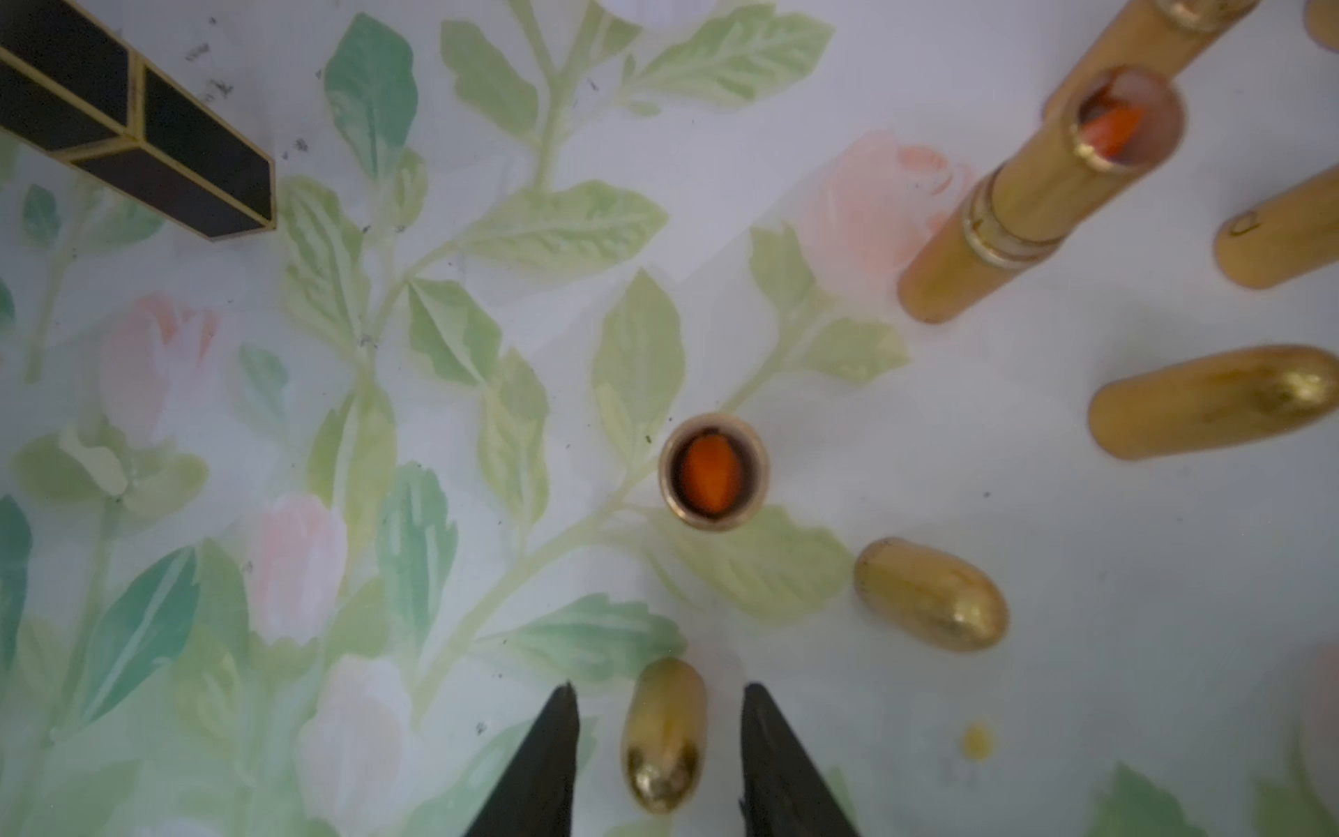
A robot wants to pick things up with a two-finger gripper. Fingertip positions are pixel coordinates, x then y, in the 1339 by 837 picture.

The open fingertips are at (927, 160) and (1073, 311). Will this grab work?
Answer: Yes

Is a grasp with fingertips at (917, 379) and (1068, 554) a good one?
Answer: No

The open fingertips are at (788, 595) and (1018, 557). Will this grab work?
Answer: Yes

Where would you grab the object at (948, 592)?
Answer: [[872, 670], [930, 497]]

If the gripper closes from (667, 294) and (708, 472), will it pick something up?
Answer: No

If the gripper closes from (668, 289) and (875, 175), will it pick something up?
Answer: No

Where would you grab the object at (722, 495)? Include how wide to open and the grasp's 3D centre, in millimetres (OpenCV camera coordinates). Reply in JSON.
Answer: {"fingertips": [[640, 416], [785, 542]], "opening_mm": 39, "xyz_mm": [11, 8, 99]}

